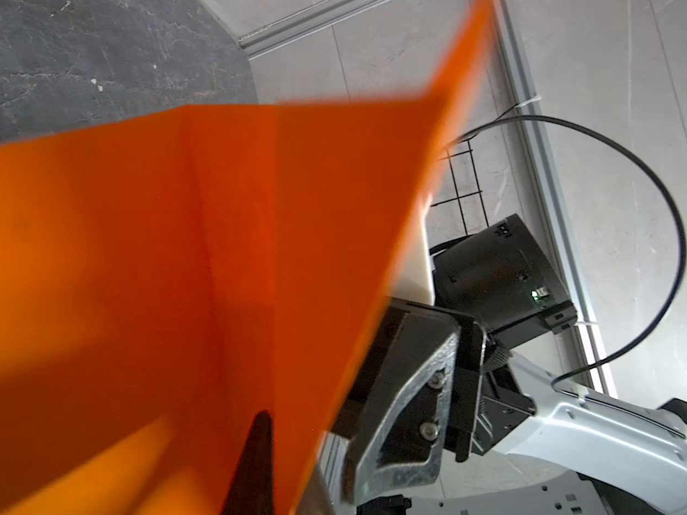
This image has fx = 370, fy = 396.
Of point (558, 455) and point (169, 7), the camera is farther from point (169, 7).
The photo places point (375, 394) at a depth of 14 cm.
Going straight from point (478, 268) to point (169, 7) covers 46 cm.
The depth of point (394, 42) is 73 cm.
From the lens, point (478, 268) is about 25 cm away.
